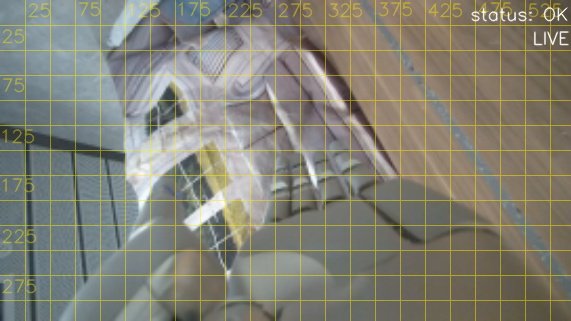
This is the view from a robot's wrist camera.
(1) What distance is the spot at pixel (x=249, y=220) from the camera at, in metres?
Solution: about 0.57m
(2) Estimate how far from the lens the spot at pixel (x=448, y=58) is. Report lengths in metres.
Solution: about 0.22m
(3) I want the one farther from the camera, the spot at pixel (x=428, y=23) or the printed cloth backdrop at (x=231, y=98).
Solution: the printed cloth backdrop at (x=231, y=98)
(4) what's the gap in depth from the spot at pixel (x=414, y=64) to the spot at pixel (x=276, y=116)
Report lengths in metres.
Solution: about 0.37m
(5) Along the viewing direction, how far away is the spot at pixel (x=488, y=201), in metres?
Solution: about 0.26m
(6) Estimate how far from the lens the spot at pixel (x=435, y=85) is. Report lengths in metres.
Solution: about 0.26m
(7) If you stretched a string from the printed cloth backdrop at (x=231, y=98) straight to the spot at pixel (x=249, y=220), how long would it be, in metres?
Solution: about 0.41m
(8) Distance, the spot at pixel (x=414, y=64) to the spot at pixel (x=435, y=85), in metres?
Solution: about 0.04m
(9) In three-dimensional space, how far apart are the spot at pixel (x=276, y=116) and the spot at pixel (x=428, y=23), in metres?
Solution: about 0.46m
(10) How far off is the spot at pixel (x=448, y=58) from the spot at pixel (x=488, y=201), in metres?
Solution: about 0.18m
